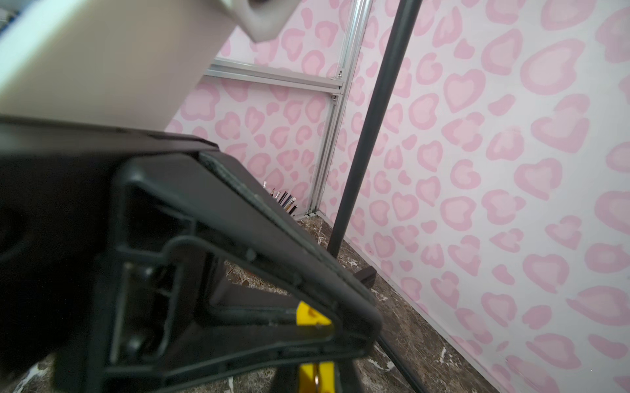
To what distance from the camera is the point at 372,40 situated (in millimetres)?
559

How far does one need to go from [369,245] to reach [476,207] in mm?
303

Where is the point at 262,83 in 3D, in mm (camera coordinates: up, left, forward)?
(250, 118, 515)

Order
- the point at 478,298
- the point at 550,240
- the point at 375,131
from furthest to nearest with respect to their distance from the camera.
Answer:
1. the point at 478,298
2. the point at 550,240
3. the point at 375,131

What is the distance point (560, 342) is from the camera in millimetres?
383

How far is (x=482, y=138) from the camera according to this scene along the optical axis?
1.388ft

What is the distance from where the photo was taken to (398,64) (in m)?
0.248

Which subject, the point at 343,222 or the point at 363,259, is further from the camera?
the point at 363,259

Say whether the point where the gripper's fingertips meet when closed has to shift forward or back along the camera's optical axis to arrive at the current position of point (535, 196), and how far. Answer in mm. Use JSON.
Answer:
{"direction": "forward", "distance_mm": 285}

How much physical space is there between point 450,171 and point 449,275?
0.736 feet

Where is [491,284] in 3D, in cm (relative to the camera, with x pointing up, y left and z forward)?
(-16.5, -36.4, 44.7)

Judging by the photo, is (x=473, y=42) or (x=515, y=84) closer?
(x=515, y=84)

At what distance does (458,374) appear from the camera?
1.446 feet

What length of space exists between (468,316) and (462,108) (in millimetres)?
420

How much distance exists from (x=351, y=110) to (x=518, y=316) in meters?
0.576

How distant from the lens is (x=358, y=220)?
0.692 meters

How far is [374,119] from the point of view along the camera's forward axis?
0.277 metres

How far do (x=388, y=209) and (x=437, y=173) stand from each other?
0.500 ft

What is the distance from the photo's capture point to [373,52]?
563 mm

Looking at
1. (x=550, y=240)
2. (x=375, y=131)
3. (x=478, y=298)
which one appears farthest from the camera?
(x=478, y=298)

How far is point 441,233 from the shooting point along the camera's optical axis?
1.663 feet

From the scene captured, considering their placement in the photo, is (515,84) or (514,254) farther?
(514,254)

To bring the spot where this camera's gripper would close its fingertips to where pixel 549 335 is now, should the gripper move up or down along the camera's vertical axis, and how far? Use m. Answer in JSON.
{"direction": "down", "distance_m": 0.181}

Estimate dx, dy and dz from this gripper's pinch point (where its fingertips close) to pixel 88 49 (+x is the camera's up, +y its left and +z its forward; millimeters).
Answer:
(80, 48, -48)

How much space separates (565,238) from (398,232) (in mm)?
297

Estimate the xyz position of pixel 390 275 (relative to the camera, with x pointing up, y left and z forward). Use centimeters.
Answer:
(-21.0, -22.3, 63.2)

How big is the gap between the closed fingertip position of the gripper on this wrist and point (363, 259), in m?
0.583
